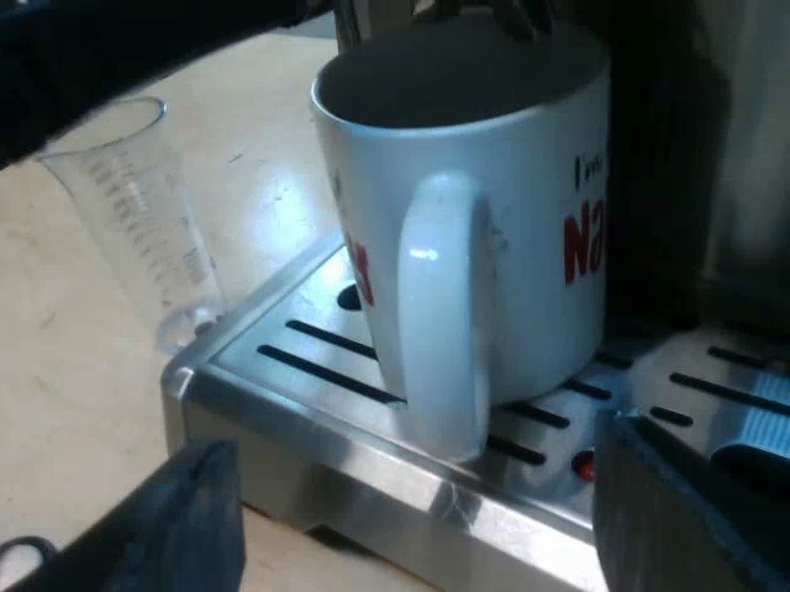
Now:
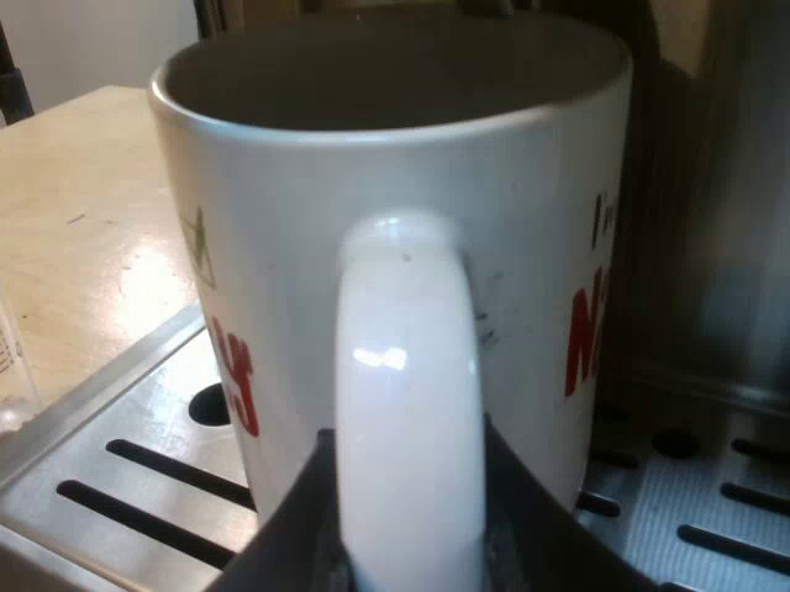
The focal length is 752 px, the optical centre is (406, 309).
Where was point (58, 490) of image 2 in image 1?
[258, 350]
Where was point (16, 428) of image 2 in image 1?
[213, 319]
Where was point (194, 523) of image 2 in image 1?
[345, 369]
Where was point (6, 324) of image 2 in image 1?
[204, 244]
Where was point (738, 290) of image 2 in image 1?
[732, 208]
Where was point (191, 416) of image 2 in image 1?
[339, 305]
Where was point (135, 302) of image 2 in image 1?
[287, 226]
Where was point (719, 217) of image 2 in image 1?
[713, 154]
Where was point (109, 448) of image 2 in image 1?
[287, 325]
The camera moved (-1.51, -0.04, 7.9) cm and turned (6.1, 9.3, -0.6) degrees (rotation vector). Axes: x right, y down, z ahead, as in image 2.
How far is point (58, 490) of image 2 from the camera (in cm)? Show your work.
Match in image 1: (258, 350)
Lens distortion: small
With the camera's turn undone = (258, 350) rotated by (-6.1, -9.3, 0.6) degrees = (122, 433)
Shift in x = 122 − 58 = 64 px
Pixels from centre = 122 − 406 = -284 px
Depth = (focal length × move right − pixels from centre × move ahead) ÷ shift = (752 × (-1.51) − (-284) × 7.9) ÷ 64 = (-1135.52 − (-2243.6)) ÷ 64 = 1108.08 ÷ 64 = 17.3 cm
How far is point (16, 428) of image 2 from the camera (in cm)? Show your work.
Match in image 1: (213, 319)
Lens distortion: small
With the camera's turn undone = (213, 319) rotated by (-6.1, -9.3, 0.6) degrees = (73, 400)
Shift in x = 73 − 16 = 57 px
Pixels from centre = 73 − 406 = -333 px
Depth = (focal length × move right − pixels from centre × move ahead) ÷ shift = (752 × (-1.51) − (-333) × 7.9) ÷ 57 = (-1135.52 − (-2630.7)) ÷ 57 = 1495.18 ÷ 57 = 26.2 cm
